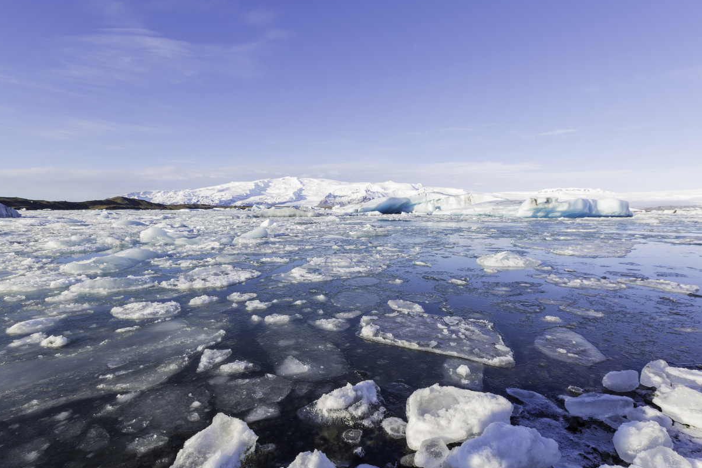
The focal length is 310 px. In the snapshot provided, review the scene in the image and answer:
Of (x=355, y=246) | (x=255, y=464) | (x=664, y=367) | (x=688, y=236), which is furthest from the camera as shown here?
(x=688, y=236)

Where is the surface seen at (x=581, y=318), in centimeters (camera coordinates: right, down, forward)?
(227, 84, 301)

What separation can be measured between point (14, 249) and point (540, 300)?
11.3 metres

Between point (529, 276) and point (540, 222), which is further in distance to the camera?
point (540, 222)

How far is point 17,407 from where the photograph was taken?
181 centimetres

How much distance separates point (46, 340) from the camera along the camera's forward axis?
8.58 ft

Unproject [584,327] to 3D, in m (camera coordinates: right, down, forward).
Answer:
(2.13, 0.86, 2.78)

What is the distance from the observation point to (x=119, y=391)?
1.95 m

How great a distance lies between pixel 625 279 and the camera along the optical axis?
14.6 feet

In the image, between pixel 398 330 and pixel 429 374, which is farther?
pixel 398 330

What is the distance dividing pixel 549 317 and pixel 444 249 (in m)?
4.83

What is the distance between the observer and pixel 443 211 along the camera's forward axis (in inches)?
1205

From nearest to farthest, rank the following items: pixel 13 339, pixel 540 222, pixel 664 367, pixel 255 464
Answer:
pixel 255 464, pixel 664 367, pixel 13 339, pixel 540 222

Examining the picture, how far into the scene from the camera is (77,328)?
2.93 meters

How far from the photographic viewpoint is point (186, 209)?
2133 inches

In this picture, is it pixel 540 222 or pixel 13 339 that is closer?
pixel 13 339

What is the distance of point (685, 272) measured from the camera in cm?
496

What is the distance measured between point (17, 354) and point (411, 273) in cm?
438

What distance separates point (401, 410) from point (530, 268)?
4.68 metres

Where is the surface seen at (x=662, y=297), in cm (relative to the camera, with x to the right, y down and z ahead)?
(367, 75, 357)

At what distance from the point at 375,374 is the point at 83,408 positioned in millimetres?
1690

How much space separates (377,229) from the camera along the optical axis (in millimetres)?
14104

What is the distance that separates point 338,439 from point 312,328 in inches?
56.7
